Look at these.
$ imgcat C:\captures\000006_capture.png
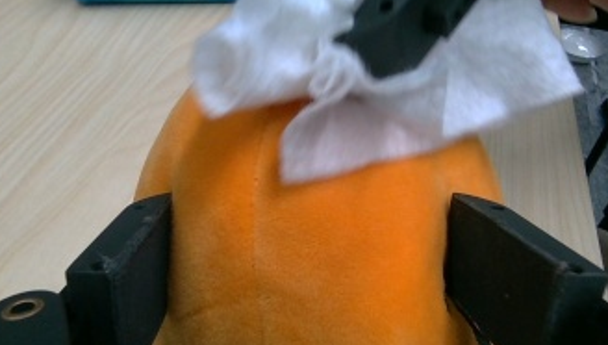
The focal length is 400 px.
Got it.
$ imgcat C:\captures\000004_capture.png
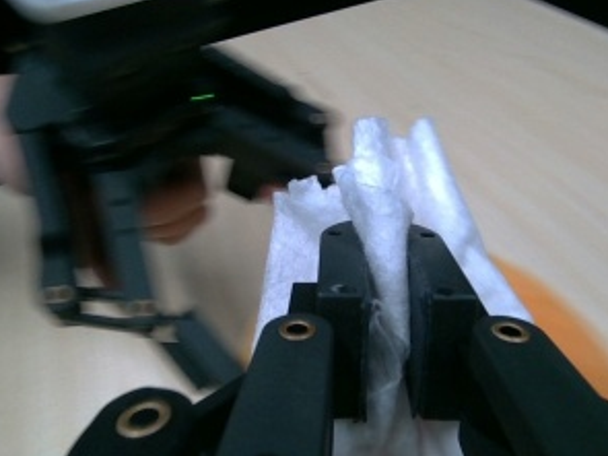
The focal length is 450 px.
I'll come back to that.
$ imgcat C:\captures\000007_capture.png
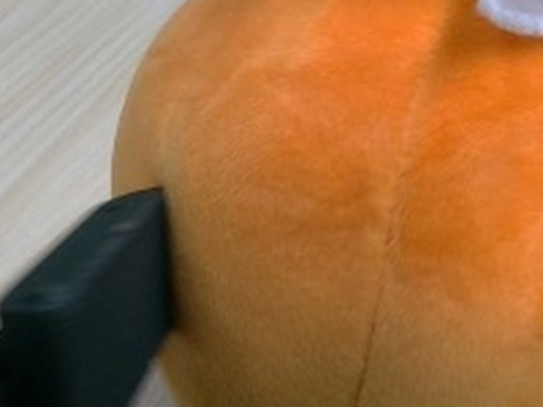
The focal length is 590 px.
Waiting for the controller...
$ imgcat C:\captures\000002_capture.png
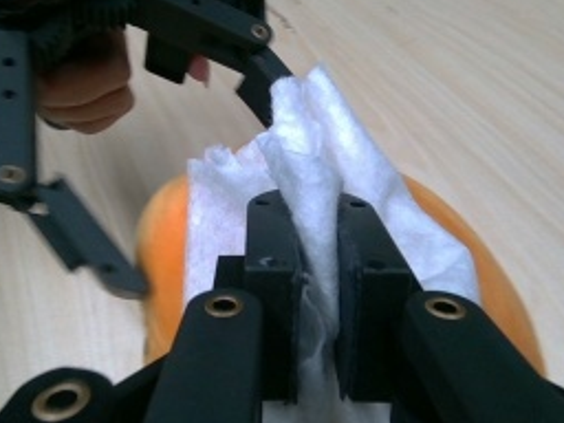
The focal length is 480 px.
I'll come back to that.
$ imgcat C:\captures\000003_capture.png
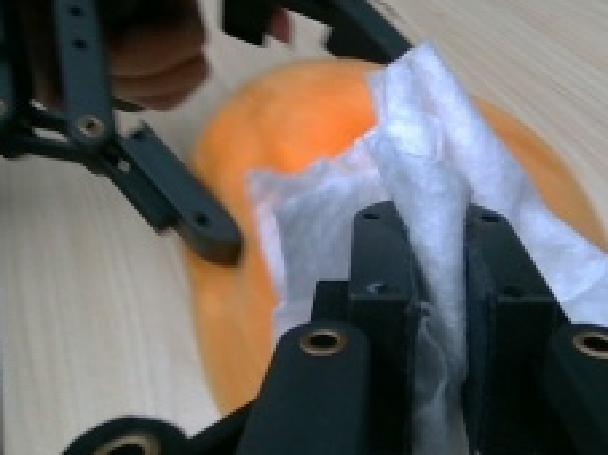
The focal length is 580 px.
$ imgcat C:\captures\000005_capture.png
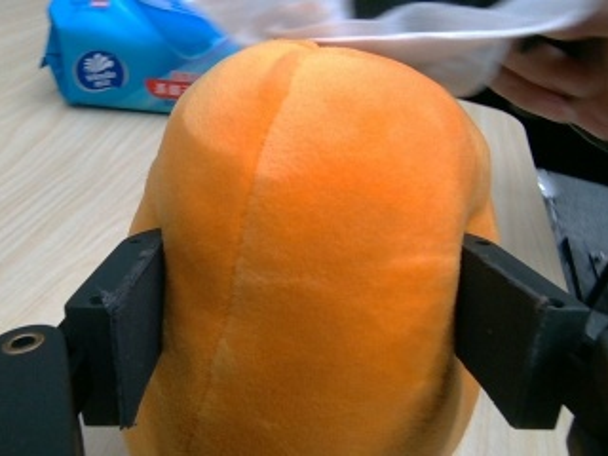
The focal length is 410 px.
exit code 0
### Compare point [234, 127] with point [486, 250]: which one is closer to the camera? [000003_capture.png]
Point [486, 250]

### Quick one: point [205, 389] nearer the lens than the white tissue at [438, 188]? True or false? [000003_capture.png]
False

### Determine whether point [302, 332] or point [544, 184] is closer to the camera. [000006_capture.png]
Point [302, 332]

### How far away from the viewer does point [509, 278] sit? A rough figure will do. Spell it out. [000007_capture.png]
Seven centimetres

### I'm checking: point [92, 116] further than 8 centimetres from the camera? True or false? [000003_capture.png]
True

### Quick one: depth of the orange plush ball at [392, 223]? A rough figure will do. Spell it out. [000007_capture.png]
Seven centimetres

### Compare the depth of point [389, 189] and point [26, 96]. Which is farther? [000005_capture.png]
Point [26, 96]

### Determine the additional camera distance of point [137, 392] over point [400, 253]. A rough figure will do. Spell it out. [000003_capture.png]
Fifteen centimetres

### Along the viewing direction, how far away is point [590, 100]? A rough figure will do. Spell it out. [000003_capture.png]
Twenty-eight centimetres

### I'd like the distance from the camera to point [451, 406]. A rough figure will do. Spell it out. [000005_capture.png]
Nine centimetres

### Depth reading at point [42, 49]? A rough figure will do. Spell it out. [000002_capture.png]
Fourteen centimetres

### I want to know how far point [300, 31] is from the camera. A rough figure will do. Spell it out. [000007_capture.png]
Eight centimetres

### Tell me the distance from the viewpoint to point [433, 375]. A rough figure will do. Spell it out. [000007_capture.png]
Seven centimetres

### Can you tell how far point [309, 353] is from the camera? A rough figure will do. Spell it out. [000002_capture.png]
Eight centimetres

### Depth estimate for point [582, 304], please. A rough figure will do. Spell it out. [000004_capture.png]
Twenty-four centimetres

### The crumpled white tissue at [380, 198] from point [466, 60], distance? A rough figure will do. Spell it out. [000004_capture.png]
Forty centimetres

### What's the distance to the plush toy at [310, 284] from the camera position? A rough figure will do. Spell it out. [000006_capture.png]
Seven centimetres

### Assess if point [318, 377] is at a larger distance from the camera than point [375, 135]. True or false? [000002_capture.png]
False

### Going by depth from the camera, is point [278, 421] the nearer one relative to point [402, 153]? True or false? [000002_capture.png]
True

